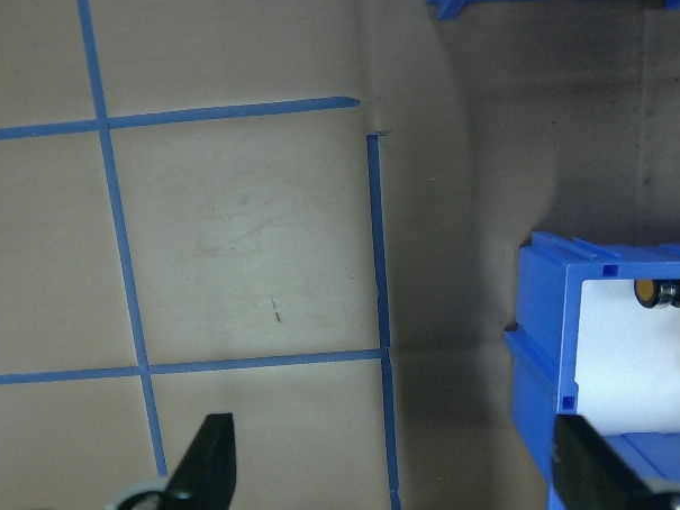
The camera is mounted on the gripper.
When you look at this photo, can you tell me which of the two, the spot at pixel column 415, row 24 or the spot at pixel column 278, row 438, is positioned farther away from the camera that took it? Answer: The spot at pixel column 278, row 438
What's the camera's distance to the spot at pixel column 378, row 92 in cm? Answer: 45.7 centimetres
How far apart, point to point, are the spot at pixel column 626, row 460 and the spot at pixel column 278, row 438 in cm? Answer: 32.1 centimetres
Are the camera and the spot at pixel column 108, row 19 separated by more than 31 centimetres? True or false? Answer: True
